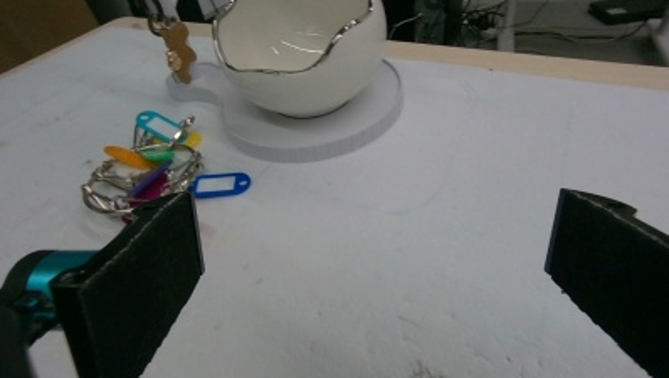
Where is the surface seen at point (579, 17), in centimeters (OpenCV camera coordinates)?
(119.0, -83.4, 176.7)

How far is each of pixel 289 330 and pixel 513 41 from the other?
1.87m

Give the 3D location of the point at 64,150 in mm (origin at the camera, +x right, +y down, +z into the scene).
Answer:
(-256, -37, 343)

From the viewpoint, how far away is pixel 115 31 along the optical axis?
55.9 cm

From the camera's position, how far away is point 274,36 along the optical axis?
1.064ft

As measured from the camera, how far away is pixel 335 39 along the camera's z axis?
23.9 cm

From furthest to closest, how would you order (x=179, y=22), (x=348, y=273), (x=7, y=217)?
1. (x=179, y=22)
2. (x=7, y=217)
3. (x=348, y=273)

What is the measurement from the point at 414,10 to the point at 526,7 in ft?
2.51

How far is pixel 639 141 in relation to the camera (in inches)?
10.10

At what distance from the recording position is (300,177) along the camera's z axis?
10.84 inches

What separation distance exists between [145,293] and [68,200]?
288 millimetres

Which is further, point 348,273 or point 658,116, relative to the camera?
point 658,116

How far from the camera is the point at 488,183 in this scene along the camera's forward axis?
247 millimetres

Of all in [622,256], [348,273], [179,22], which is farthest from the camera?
[179,22]

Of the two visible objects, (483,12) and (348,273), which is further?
(483,12)

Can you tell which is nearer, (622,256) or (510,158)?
(622,256)

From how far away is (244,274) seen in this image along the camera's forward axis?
8.69 inches

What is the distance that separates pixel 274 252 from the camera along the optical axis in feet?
0.75

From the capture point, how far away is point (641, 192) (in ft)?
0.74

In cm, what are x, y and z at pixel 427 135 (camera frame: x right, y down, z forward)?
(7.4, -4.3, 29.1)

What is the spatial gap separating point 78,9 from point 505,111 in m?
1.93

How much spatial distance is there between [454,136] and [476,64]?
0.503ft

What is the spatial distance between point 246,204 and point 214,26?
142 millimetres
